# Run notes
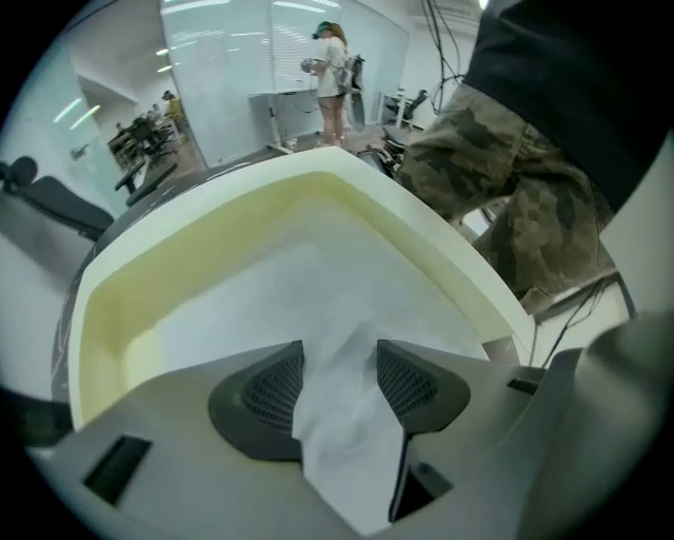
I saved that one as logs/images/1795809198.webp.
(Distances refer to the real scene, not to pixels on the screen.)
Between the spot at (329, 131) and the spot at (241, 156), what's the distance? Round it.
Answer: ~5ft
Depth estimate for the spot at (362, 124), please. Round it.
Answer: ~6ft
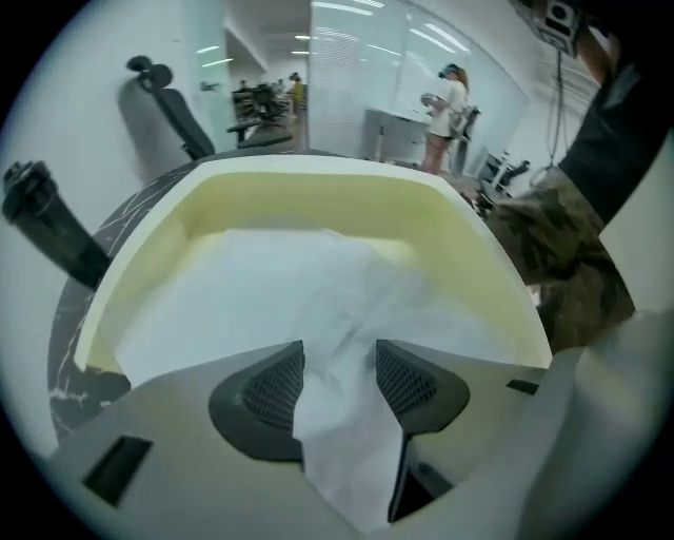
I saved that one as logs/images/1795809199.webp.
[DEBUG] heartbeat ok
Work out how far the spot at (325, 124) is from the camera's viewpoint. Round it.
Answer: ~6ft
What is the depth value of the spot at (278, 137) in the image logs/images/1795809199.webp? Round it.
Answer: ~2ft
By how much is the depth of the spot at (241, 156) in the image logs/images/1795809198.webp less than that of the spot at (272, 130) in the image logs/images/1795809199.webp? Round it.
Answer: 3ft
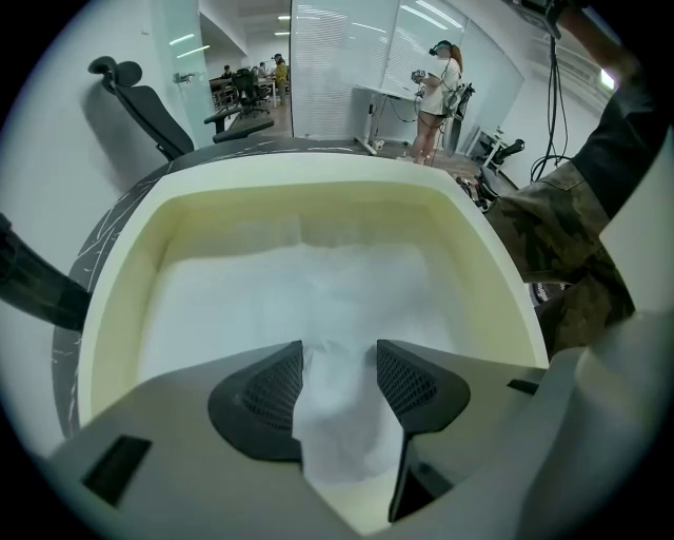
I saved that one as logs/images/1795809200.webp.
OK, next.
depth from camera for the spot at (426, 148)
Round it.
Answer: ~6ft
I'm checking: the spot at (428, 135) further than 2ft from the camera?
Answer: yes
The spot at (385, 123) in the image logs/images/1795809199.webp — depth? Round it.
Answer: ~6ft
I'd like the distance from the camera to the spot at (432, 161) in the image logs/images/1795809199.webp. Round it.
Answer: ~6ft
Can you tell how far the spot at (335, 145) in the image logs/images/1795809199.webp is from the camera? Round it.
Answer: ~7ft
